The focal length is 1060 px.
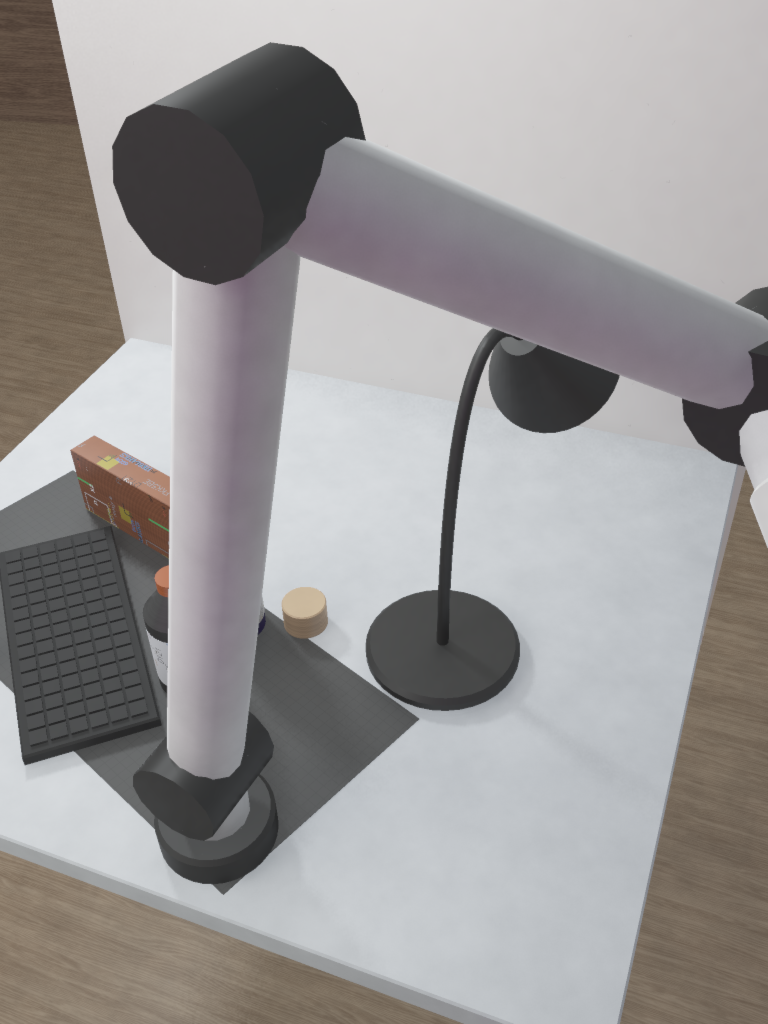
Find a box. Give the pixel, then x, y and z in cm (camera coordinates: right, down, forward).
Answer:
[124, 492], at (-29.1, -2.2, 118.4)

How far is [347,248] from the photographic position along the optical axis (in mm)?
490

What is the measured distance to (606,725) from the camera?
1012mm

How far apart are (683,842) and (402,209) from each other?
1.729m

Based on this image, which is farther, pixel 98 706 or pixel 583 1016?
pixel 98 706

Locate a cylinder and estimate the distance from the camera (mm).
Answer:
(304, 612), 1089 mm

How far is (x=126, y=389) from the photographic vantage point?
4.814 ft

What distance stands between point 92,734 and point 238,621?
0.388 metres

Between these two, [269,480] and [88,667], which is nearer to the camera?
[269,480]

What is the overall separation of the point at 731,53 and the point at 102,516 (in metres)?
0.844

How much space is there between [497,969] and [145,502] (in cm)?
61.0

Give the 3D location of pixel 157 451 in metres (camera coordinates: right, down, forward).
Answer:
(-0.291, -0.078, 1.358)

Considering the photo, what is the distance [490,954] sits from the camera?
0.845 meters

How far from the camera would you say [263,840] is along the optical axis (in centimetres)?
89.2

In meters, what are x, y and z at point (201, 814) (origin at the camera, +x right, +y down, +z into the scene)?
(-0.142, 0.236, 0.824)

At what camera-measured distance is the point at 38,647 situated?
1082 millimetres

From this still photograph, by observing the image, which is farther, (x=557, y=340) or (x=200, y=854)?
(x=200, y=854)

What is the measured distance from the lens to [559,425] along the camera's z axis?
989 mm

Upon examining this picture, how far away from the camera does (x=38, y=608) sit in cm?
112.5
